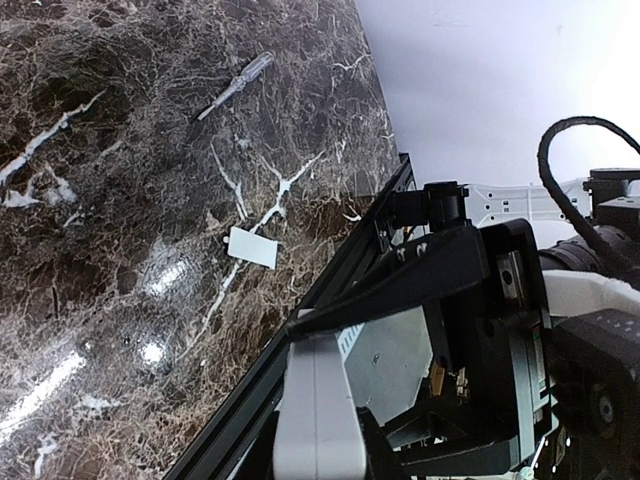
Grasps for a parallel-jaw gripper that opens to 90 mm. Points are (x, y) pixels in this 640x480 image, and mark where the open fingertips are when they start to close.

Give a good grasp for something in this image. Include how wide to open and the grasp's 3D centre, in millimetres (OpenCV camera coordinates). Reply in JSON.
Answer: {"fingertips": [[233, 53], [254, 96]], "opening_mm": 46, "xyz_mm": [-62, -152, 285]}

